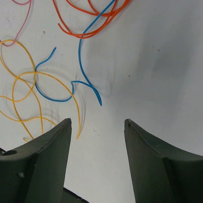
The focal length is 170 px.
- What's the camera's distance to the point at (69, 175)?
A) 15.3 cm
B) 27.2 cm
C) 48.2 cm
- B
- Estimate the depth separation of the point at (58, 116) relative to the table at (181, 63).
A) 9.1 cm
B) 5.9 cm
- A
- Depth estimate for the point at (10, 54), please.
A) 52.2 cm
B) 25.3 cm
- B
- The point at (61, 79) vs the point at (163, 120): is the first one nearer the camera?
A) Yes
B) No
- B
